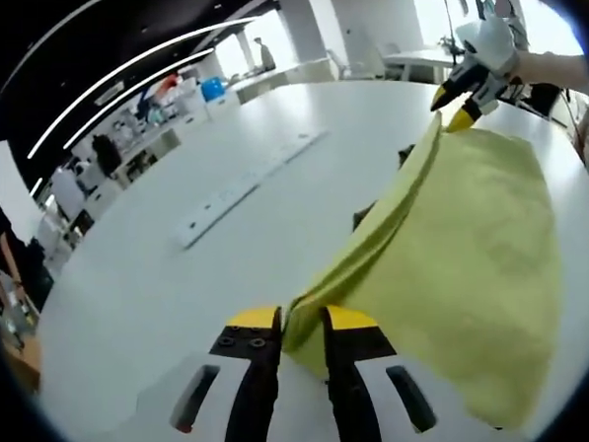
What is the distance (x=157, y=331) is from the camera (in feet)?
0.526

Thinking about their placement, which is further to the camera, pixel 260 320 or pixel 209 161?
pixel 209 161

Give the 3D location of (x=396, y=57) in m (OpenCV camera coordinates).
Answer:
(0.966, -1.575, 1.379)

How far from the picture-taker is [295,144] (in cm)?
33.3

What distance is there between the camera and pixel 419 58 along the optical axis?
1.207 metres

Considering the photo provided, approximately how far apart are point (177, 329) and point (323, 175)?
0.237 metres

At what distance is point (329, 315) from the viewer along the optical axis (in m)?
0.100

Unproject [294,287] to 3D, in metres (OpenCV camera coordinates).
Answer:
(0.000, 0.053, 0.160)

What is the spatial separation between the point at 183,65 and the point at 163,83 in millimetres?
781

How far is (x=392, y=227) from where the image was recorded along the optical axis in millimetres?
160

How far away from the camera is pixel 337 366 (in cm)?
6.2

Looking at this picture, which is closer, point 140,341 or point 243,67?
point 140,341

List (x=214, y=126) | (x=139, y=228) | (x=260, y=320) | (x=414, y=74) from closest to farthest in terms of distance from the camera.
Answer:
(x=260, y=320) → (x=139, y=228) → (x=214, y=126) → (x=414, y=74)

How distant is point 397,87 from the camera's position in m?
0.456

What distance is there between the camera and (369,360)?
62 millimetres

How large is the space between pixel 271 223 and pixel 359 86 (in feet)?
1.862

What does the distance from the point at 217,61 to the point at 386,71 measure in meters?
4.784

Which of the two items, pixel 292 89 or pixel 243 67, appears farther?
pixel 243 67

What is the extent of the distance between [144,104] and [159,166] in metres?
5.925

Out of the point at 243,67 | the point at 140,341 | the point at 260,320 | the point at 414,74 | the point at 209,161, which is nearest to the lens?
the point at 260,320

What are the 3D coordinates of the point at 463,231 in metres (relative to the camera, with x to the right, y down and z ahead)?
(0.140, 0.009, 0.133)

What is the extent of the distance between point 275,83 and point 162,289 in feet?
9.689

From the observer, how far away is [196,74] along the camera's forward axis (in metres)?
3.625
